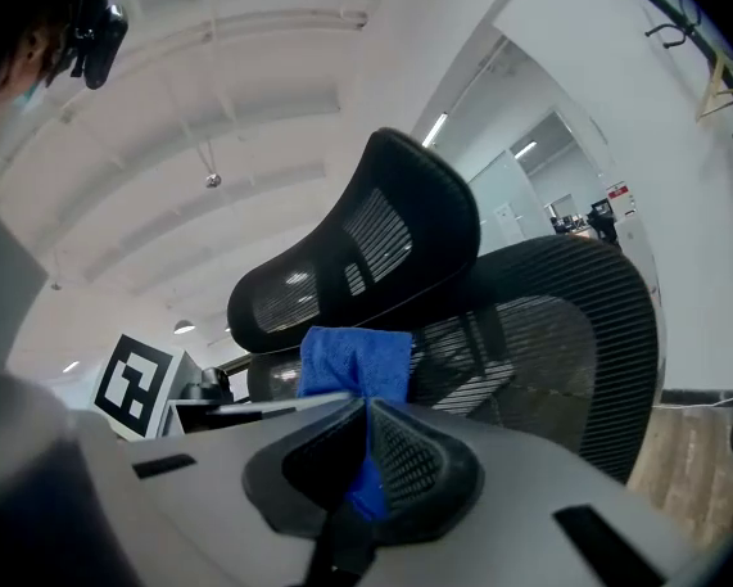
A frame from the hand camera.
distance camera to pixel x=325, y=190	3.833 metres.
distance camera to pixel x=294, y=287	0.249 metres.
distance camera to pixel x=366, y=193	0.147 metres.
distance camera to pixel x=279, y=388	0.268 metres.
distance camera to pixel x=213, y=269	4.143 metres.
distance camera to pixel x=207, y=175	2.241 metres.
